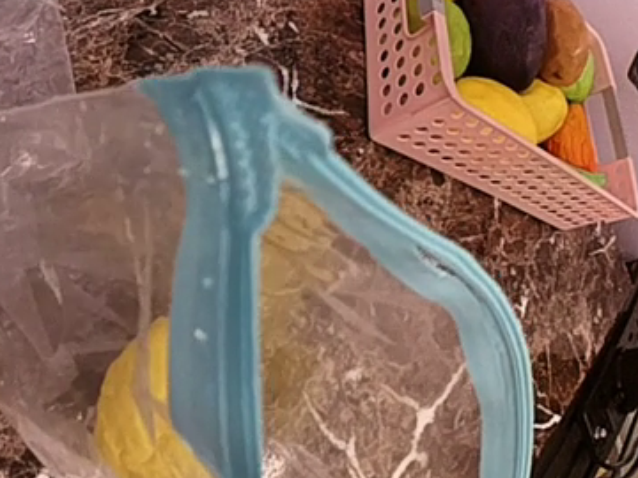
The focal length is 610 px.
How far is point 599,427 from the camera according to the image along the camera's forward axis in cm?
51.5

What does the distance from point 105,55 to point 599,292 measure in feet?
1.74

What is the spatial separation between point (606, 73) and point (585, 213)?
0.16 meters

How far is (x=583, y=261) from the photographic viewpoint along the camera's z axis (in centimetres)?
58.9

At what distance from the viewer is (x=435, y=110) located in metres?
0.36

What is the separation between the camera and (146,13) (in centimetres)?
31.9

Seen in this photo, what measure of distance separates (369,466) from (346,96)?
0.24m

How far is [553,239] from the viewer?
1.818 feet

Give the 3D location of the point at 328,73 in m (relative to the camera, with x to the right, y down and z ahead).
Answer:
(0.007, -0.112, 0.404)

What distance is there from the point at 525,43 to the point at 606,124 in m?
0.18

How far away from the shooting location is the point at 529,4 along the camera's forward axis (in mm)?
427

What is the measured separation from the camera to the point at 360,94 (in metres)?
0.42

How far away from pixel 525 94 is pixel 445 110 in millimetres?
161

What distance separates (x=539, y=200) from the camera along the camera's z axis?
0.49m

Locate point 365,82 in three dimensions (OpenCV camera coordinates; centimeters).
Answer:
(3.4, -11.2, 42.7)

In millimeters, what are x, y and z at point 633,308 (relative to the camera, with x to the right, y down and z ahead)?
(367, 80, 643)

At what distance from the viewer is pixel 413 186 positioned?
16.97 inches

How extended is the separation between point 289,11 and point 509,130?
167 millimetres
